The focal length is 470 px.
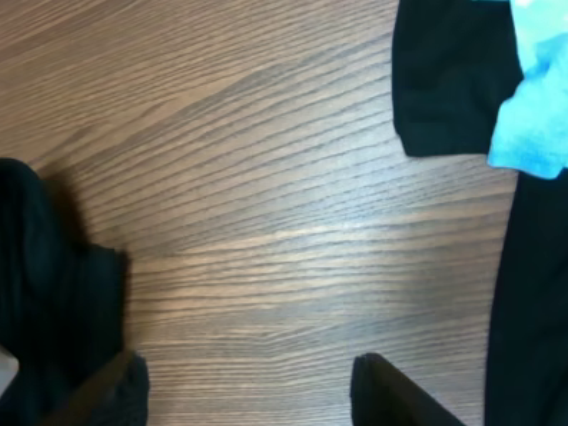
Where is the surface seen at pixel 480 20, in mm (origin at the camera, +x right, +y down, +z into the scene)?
(120, -118, 292)

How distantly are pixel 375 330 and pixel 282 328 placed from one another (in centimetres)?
6.8

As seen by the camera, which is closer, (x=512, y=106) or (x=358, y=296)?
(x=512, y=106)

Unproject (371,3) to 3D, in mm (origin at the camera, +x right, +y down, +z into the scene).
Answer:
(59, -142, 317)

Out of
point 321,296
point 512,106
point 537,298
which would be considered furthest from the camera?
point 321,296

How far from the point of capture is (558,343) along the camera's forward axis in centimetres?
29.8

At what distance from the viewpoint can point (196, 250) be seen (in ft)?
1.191

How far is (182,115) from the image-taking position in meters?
0.358

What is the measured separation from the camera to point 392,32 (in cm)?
31.5

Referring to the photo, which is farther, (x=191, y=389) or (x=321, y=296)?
(x=191, y=389)

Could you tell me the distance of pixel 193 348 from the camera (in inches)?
14.57

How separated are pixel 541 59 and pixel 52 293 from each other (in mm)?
377

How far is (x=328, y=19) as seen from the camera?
0.325 metres

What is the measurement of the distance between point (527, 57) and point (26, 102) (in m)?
0.390

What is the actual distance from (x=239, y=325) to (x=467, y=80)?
233mm

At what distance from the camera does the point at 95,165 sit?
0.381 m

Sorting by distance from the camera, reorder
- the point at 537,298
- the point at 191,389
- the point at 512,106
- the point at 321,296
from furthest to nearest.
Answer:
the point at 191,389
the point at 321,296
the point at 537,298
the point at 512,106

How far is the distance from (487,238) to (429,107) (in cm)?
9.2

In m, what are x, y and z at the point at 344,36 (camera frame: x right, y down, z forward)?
(0.041, -0.122, 0.323)

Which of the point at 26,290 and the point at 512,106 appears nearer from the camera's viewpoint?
the point at 512,106

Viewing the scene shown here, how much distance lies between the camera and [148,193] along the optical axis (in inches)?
14.58

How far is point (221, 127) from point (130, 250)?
0.128 meters

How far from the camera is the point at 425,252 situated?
1.052 feet
